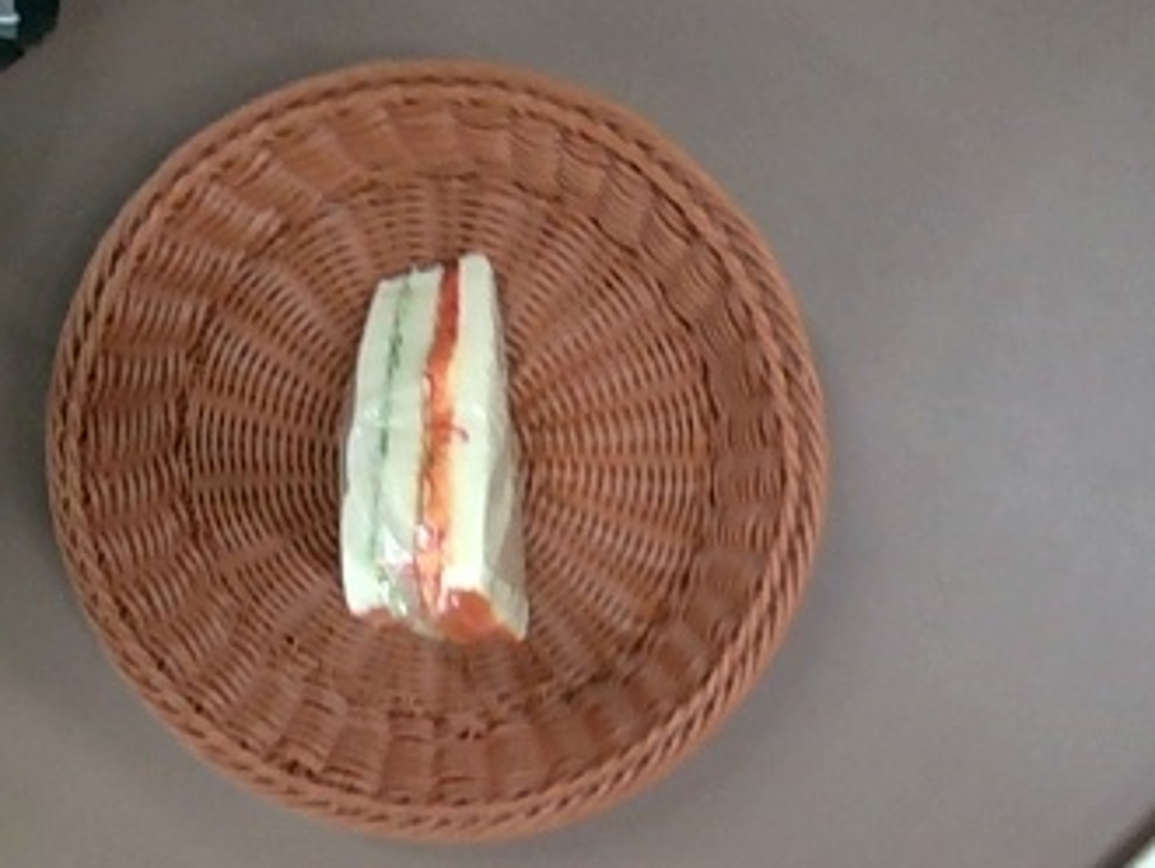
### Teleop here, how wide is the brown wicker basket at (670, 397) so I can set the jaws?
290 mm

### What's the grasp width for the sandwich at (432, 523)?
60 mm

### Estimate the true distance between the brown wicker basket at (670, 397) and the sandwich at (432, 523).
134 mm

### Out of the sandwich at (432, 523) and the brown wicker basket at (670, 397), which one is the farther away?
the brown wicker basket

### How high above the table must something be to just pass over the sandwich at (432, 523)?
130 mm

